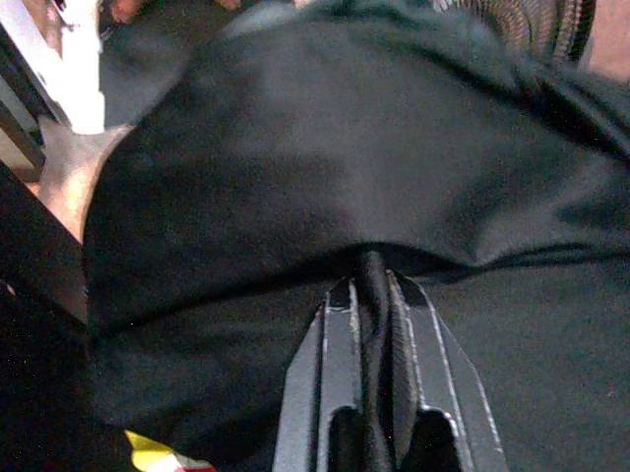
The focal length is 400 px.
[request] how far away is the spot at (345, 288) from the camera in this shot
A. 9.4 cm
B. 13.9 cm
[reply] A.
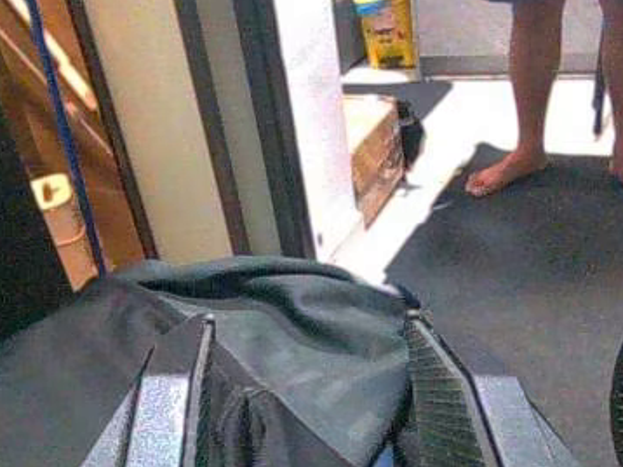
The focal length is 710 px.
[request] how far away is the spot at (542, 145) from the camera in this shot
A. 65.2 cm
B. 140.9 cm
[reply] B.
